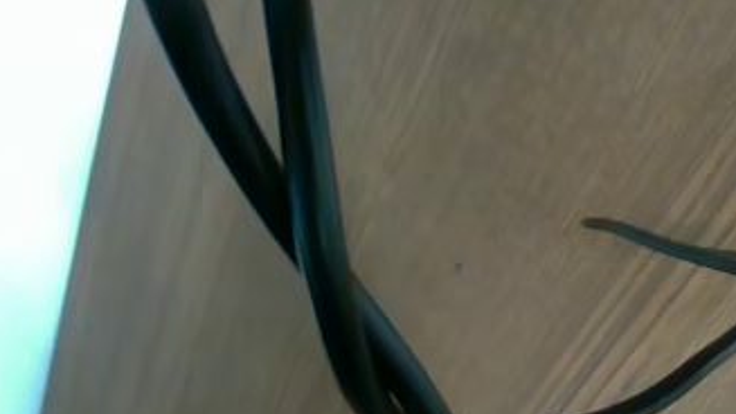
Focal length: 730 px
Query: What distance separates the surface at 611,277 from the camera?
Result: From the viewpoint of this photo, the surface at 611,277 is 0.348 metres away.
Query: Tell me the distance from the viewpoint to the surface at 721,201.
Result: Seen from the camera, the surface at 721,201 lies at a depth of 0.309 metres.
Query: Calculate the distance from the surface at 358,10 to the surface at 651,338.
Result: The real-world distance between the surface at 358,10 and the surface at 651,338 is approximately 0.238 metres.
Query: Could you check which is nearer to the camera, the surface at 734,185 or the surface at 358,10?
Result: From the camera's viewpoint, the closer of the surface at 734,185 and the surface at 358,10 is the surface at 734,185.
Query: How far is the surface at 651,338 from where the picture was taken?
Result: In this image, the depth of the surface at 651,338 is roughly 0.339 metres.
